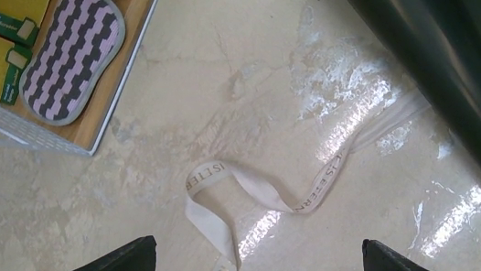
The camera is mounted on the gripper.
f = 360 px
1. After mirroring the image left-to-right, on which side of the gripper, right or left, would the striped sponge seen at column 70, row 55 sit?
right
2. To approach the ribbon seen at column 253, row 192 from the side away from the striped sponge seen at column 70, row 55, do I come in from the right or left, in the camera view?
right
